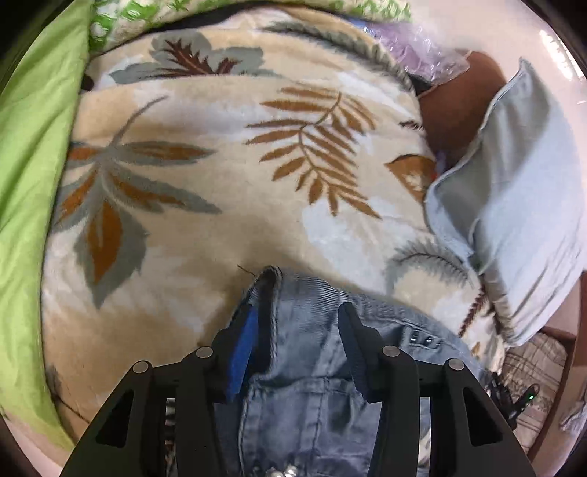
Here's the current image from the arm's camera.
> From where this photo was taken, how far away is the spot at (168, 254)?
The image puts the spot at (168, 254) at a depth of 5.0 inches.
> What distance is the spot at (361, 362) from the camera at?
The spot at (361, 362) is at a depth of 3.1 inches.
> Next: the spot at (302, 94) or the spot at (130, 307), which is closer to the camera?
Weighing the spot at (302, 94) against the spot at (130, 307) for camera distance, the nearer is the spot at (130, 307).
> I'm trying to figure out how much farther back the spot at (425, 173) is than the spot at (136, 345). Any idea?
How much farther the spot at (425, 173) is than the spot at (136, 345) from the camera: 5.6 inches.
> Along the viewing direction, how far away is the spot at (250, 328)?
The depth of the spot at (250, 328) is 4.0 inches.
> What is the distance between the spot at (250, 328) and the spot at (136, 345), measured point to point?
Going straight from the spot at (250, 328) to the spot at (136, 345) covers 3.3 inches.
> If you measured straight from the spot at (168, 254) to the spot at (302, 94) with a ruler, what would you get?
From the spot at (168, 254) to the spot at (302, 94) it is 7.0 inches.
